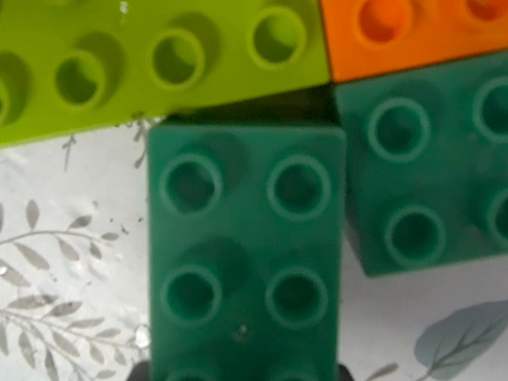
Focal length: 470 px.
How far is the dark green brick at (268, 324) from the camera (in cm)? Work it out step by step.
Actual size ≈ 3.1 cm
Opposite edges: (150, 324), (338, 324)
Apparent size = 338 - 150 = 188 px
Depth = focal length · actual size / apparent size = 470 · 3.1 / 188 = 7.8 cm
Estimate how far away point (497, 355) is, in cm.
12.0
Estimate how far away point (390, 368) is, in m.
0.122
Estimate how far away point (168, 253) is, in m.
0.077
